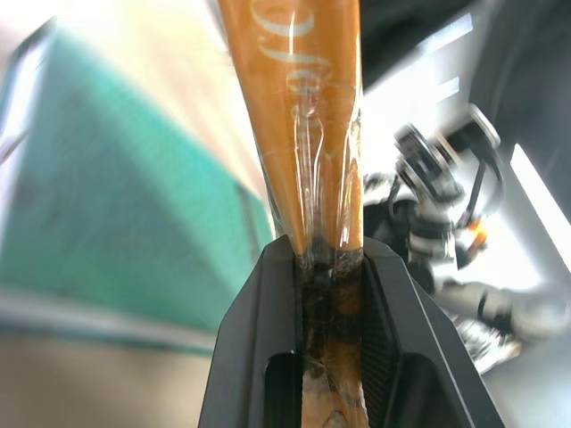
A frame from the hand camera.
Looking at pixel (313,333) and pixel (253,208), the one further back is pixel (253,208).
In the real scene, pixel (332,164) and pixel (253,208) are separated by 31.3 centimeters, point to point.
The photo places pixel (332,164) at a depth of 6.9 centimeters.
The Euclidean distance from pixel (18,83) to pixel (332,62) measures 17.0 centimeters.
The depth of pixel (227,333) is 6.3 centimeters.
